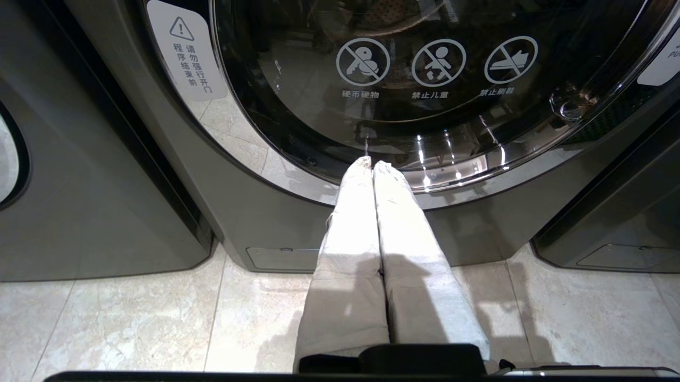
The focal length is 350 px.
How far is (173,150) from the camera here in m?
0.441

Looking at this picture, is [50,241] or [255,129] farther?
[50,241]

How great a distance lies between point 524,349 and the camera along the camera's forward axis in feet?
2.373

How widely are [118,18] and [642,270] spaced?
1.052m

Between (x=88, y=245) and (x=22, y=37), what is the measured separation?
1.440ft

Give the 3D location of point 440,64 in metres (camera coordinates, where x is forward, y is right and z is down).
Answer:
(0.344, 0.098, -0.129)

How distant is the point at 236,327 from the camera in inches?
29.27

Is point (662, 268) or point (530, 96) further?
point (662, 268)

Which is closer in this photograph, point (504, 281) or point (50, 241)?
point (50, 241)

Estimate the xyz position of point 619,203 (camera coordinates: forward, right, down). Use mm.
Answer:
(592, 476, 17)

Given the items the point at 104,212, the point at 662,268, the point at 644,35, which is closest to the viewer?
the point at 644,35

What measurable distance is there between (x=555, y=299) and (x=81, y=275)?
41.70 inches

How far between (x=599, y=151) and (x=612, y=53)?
0.167 meters

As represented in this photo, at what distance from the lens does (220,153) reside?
42.7 centimetres

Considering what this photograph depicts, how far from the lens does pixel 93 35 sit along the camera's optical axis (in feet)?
1.047

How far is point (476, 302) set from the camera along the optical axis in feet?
2.554

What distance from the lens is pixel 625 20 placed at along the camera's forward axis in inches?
12.78

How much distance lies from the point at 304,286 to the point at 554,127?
1.918ft

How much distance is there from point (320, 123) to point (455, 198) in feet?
0.779

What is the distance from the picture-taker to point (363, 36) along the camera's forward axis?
319mm

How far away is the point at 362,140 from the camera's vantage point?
0.443 meters

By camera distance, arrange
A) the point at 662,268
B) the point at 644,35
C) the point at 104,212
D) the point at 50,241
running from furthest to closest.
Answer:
the point at 662,268 → the point at 50,241 → the point at 104,212 → the point at 644,35

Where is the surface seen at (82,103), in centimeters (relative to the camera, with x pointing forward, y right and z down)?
(40.3, -30.4, -10.6)
